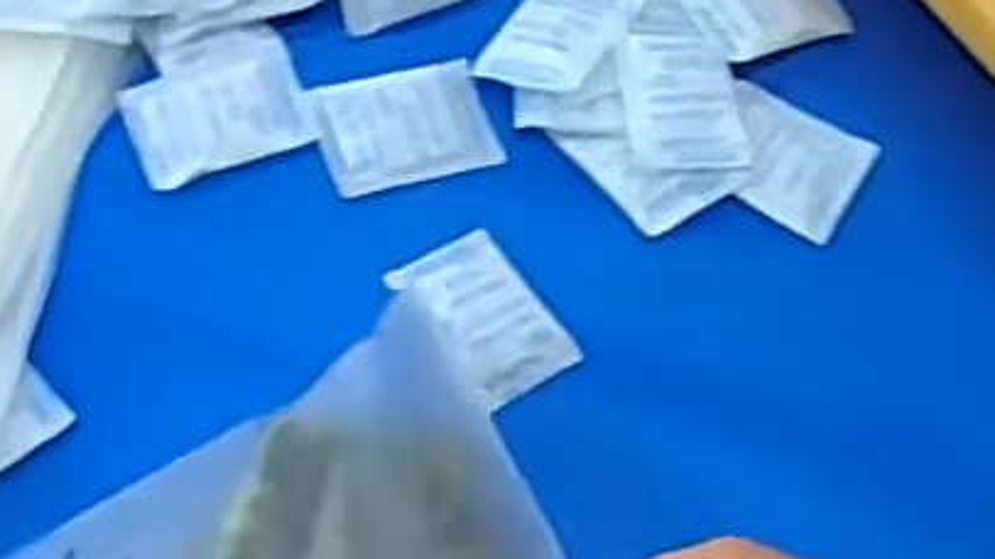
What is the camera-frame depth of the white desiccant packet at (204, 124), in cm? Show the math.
Opposite edges: (131, 144), (301, 87)
Physical size across the view ≈ 4.9 cm
Apparent size = sqrt((301 - 131)^2 + (144 - 87)^2) = 179 px
Focal length ≈ 1500 px
Distance = focal length * physical size / apparent size = 1500 * 4.9 / 179 = 41.1 cm
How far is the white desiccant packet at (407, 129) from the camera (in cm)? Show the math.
Opposite edges: (320, 149), (487, 111)
Physical size across the view ≈ 4.7 cm
Apparent size = sqrt((487 - 320)^2 + (149 - 111)^2) = 171 px
Distance = focal length * physical size / apparent size = 1500 * 4.7 / 171 = 41.2 cm
